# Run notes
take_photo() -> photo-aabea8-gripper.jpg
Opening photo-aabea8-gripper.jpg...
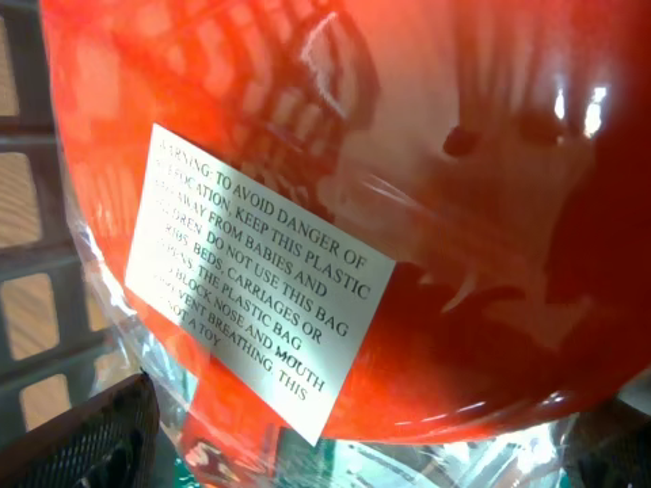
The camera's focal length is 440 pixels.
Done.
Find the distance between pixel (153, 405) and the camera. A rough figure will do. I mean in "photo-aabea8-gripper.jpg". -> Approx. 0.10 metres.
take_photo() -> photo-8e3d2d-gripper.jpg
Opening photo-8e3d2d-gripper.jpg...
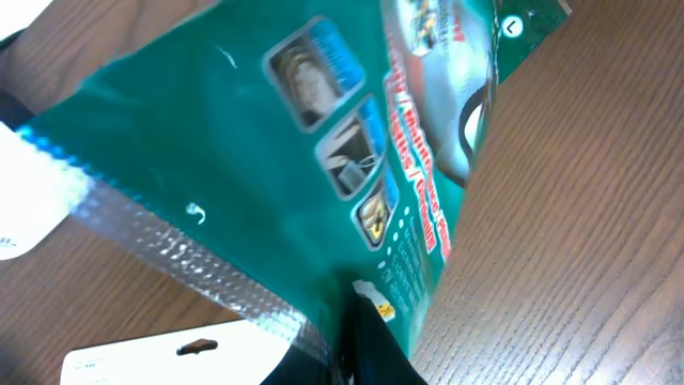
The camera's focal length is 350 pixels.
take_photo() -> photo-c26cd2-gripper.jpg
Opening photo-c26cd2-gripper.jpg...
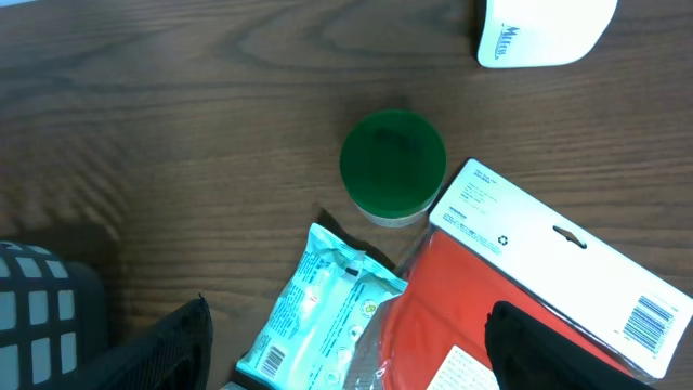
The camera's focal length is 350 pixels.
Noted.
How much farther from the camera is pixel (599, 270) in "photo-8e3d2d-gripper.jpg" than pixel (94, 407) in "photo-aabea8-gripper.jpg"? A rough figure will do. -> 0.15 metres.
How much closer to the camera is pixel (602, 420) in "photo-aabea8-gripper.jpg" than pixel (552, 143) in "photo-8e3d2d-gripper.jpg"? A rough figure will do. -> 0.18 metres.
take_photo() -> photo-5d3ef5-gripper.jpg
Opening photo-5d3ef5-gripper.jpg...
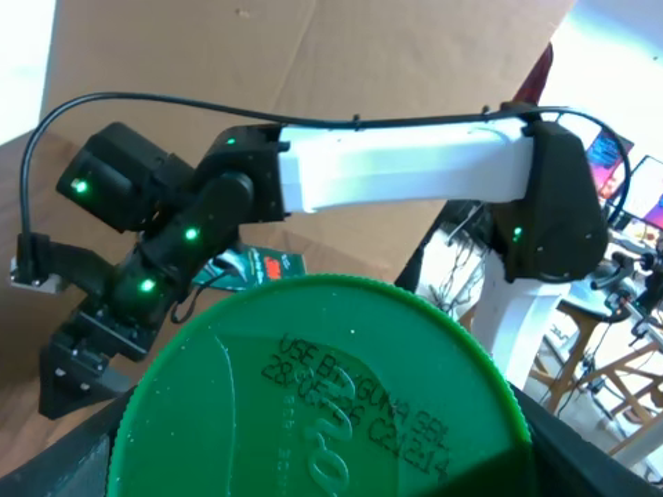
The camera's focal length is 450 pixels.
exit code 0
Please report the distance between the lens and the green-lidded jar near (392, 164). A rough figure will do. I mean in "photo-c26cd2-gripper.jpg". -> Approx. 0.21 metres.
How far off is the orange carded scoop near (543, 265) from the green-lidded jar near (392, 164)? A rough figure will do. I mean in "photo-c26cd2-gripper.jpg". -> Approx. 0.15 metres.
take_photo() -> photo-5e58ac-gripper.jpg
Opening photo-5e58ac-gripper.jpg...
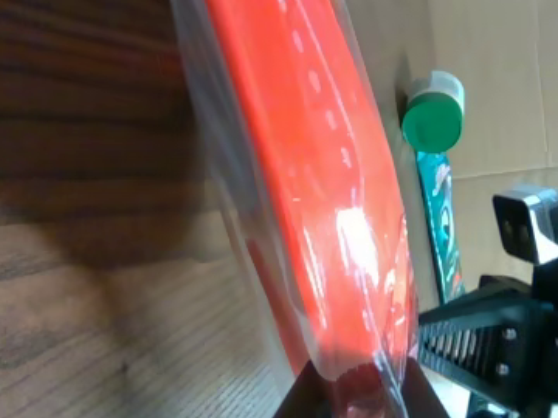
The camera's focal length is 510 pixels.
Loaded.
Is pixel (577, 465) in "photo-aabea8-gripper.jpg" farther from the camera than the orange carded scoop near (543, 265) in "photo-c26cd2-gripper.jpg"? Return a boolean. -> False
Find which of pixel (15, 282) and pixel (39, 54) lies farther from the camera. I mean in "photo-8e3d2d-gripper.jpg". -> Pixel (39, 54).
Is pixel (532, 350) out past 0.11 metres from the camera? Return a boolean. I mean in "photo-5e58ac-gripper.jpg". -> True
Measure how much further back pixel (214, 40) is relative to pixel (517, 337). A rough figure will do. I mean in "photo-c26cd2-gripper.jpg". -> Approx. 0.26 metres.
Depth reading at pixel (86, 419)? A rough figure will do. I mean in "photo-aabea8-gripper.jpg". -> Approx. 0.07 metres.
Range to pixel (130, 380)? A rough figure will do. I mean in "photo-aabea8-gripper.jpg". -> Approx. 0.09 metres.
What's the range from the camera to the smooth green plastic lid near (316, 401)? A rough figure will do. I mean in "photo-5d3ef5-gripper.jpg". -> Approx. 0.07 metres.
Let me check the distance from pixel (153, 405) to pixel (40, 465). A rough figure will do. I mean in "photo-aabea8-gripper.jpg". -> Approx. 0.04 metres.
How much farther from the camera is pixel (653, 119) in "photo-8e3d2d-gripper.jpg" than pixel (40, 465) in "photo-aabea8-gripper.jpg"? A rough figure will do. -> 0.19 metres.
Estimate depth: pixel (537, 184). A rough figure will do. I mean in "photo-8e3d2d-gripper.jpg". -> Approx. 0.25 metres.
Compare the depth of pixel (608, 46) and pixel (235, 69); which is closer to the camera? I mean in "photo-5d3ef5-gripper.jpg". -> Pixel (235, 69).
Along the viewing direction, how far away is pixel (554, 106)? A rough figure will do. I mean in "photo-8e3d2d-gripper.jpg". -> Approx. 0.26 metres.
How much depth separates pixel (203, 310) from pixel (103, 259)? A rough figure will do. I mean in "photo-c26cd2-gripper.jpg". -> Approx. 0.22 metres.
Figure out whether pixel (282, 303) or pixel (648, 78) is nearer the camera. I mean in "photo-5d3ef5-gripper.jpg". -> Pixel (282, 303).
